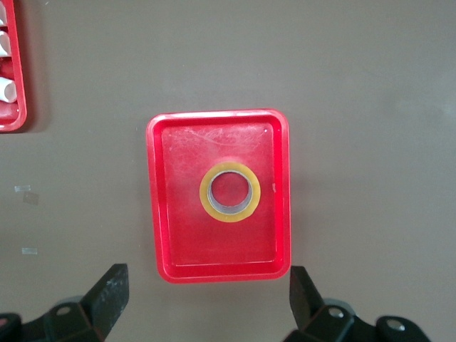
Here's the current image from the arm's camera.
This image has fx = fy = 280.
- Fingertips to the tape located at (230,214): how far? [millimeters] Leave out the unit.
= 350
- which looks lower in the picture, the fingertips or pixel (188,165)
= the fingertips
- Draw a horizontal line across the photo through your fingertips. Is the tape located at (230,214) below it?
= no
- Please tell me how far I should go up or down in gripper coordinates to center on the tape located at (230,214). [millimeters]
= down: 58
